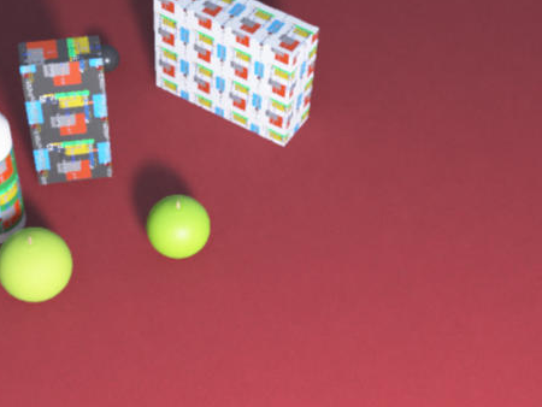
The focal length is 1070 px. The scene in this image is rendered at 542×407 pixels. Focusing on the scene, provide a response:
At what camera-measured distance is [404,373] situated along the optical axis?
113.7cm

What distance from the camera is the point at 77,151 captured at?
1242mm

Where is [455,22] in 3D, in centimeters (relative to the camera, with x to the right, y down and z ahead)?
(25.8, -25.3, 150.7)

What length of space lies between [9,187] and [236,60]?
0.31m

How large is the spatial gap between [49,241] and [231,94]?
318mm

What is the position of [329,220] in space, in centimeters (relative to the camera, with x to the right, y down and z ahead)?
(6.9, 2.1, 126.5)

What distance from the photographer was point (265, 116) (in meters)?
1.32

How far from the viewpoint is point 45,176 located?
1263mm

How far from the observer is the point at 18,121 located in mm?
1337

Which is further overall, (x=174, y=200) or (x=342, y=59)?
(x=342, y=59)

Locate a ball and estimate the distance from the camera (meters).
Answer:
(110, 58), 1.376 meters

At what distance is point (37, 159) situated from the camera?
48.76 inches

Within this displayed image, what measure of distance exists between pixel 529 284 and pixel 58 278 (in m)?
0.53

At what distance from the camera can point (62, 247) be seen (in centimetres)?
114.0

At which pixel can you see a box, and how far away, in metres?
(234,55), 1.273 metres

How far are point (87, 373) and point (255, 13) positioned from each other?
0.46m

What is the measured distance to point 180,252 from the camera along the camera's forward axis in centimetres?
118.2
